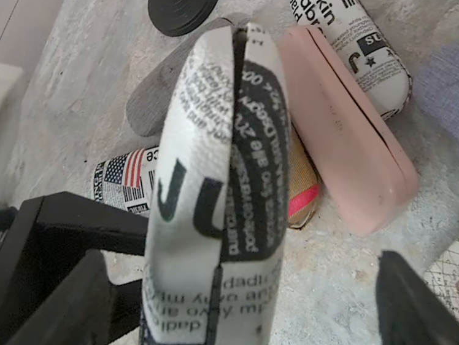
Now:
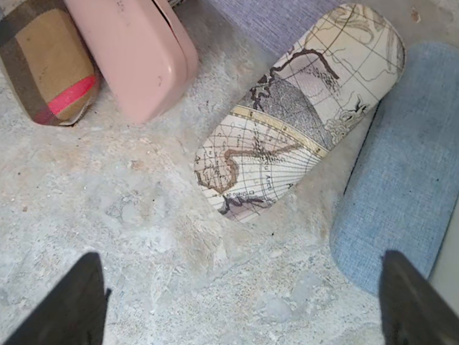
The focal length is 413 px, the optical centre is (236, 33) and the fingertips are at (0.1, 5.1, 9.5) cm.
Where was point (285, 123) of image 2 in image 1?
out of view
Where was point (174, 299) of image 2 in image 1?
out of view
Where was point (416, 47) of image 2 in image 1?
out of view
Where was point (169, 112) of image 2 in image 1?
[390, 226]
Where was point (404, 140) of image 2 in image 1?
out of view
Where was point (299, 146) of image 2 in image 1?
out of view
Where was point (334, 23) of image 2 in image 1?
out of view
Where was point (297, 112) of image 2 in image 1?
out of view
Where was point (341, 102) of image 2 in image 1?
out of view
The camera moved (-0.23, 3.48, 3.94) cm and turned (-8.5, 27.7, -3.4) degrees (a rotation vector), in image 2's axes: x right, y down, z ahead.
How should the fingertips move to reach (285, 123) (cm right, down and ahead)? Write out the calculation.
In image 1: out of view, so can't triangulate
Depth ≈ 26.7 cm
Right of the camera ≈ 3.2 cm
Down from the camera ≈ 5.4 cm
From the fingertips = (right, down, depth) - fingertips = (3.2, 5.4, 26.7) - (0.1, 5.1, 9.5) = (3.1, 0.3, 17.2) cm
Between the fingers? no
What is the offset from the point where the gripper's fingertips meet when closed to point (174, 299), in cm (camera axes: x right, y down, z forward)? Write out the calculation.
In image 1: out of view, so can't triangulate
Depth ≈ 28.7 cm
Right of the camera ≈ -4.3 cm
Down from the camera ≈ 17.1 cm
From the fingertips = (right, down, depth) - fingertips = (-4.3, 17.1, 28.7) - (0.1, 5.1, 9.5) = (-4.4, 12.0, 19.2) cm
Between the fingers? no
